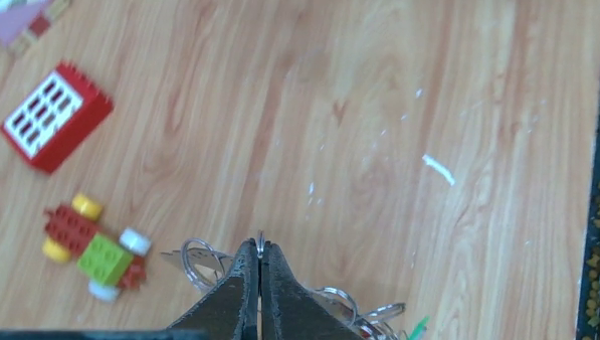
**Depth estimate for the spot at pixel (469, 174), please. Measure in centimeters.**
About 36.4 cm from the camera.

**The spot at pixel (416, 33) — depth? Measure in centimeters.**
The depth is 41.2 cm.

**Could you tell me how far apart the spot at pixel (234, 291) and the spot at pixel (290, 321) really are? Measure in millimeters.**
It's about 20 mm.

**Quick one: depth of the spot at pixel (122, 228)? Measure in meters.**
I'd estimate 0.395 m.

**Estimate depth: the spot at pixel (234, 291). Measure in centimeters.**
Around 9.7 cm.

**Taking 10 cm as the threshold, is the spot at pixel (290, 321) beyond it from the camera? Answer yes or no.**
No.

